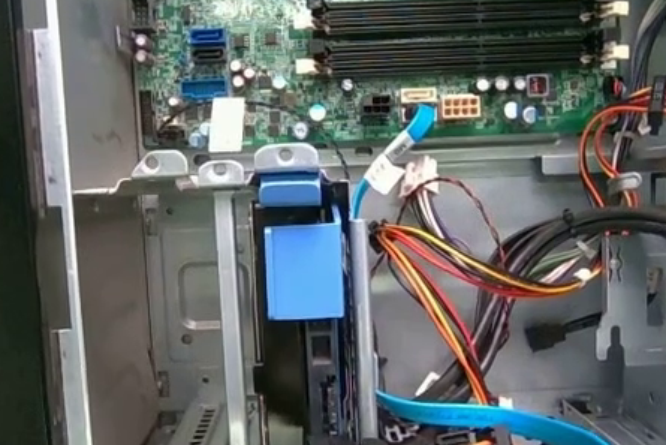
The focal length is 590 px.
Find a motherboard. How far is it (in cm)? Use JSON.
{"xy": [333, 0], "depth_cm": 29.4}
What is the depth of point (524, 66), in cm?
29.3
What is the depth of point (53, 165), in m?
0.15
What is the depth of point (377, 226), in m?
0.28
